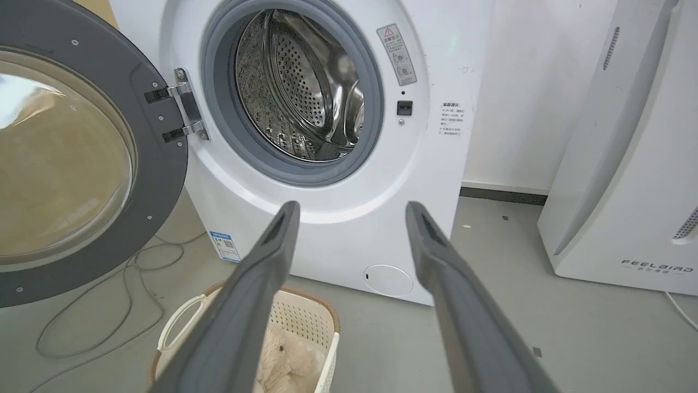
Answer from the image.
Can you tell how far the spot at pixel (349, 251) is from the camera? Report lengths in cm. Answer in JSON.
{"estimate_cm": 59.4}

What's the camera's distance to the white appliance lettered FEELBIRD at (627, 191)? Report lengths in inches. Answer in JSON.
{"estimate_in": 19.4}

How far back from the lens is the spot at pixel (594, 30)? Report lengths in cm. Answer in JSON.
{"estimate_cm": 63.8}

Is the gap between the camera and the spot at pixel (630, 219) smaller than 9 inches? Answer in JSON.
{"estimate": false}

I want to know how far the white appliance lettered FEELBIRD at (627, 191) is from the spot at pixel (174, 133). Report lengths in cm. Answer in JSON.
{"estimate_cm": 86.8}

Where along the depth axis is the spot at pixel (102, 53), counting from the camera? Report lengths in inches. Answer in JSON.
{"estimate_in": 15.1}

